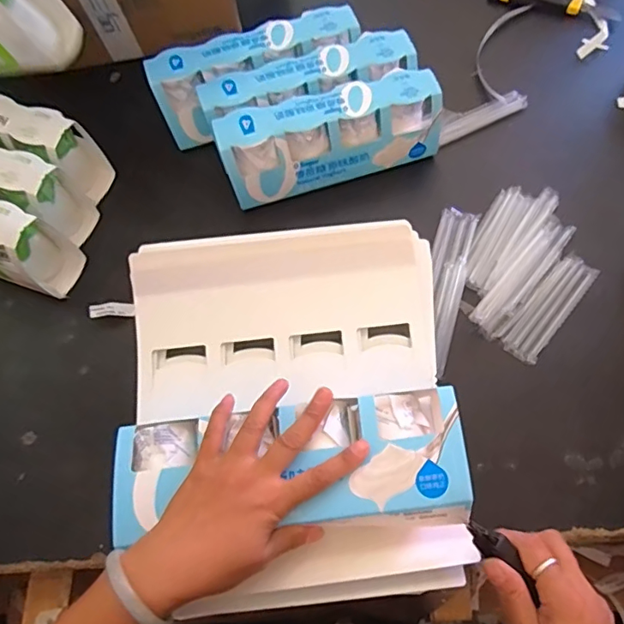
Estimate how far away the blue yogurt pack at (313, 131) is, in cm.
63.0
